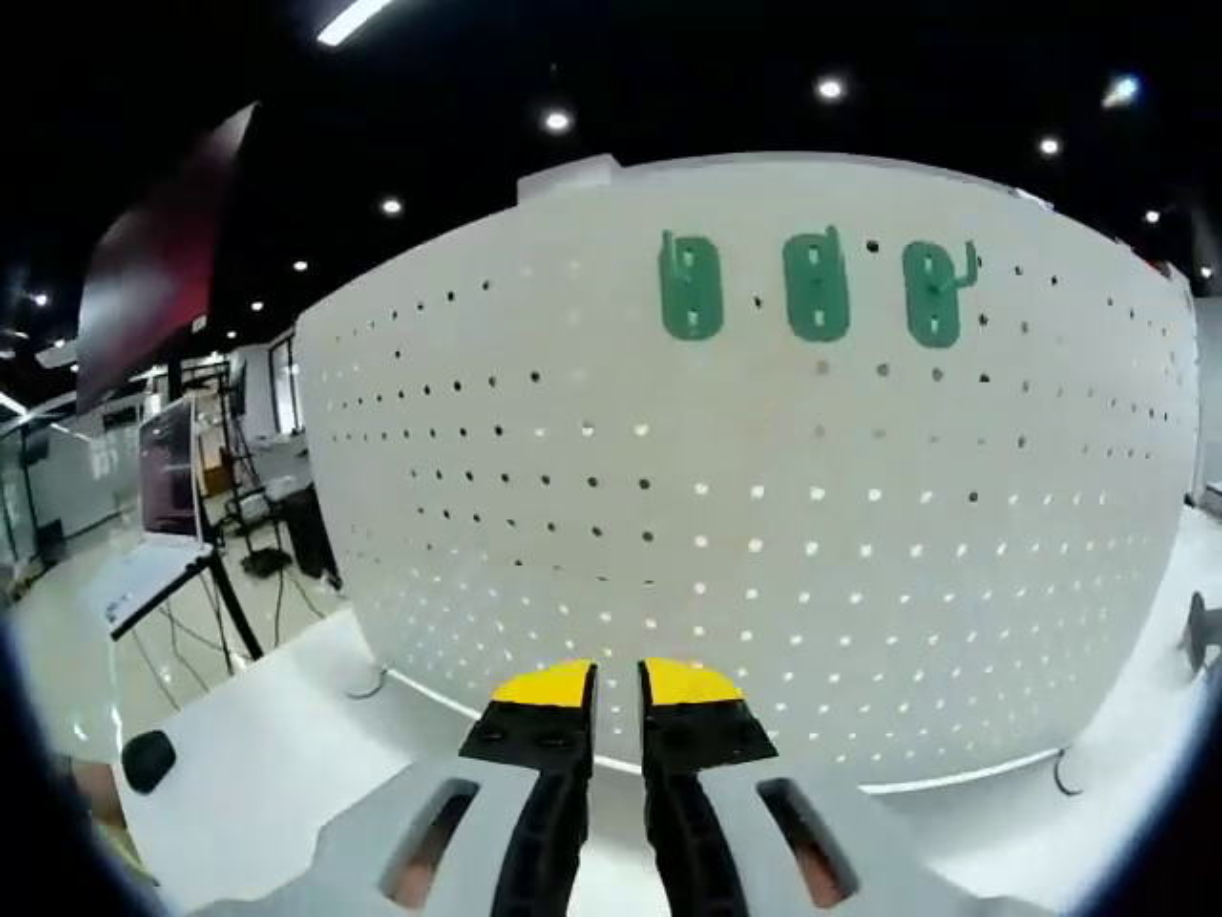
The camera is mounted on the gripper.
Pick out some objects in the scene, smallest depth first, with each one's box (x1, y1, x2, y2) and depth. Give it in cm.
green plastic hook: [903, 241, 980, 348], 11.2 cm
green plastic hook: [783, 225, 850, 342], 13.0 cm
white pegboard: [296, 160, 1197, 783], 13.6 cm
green plastic hook: [659, 231, 724, 340], 14.9 cm

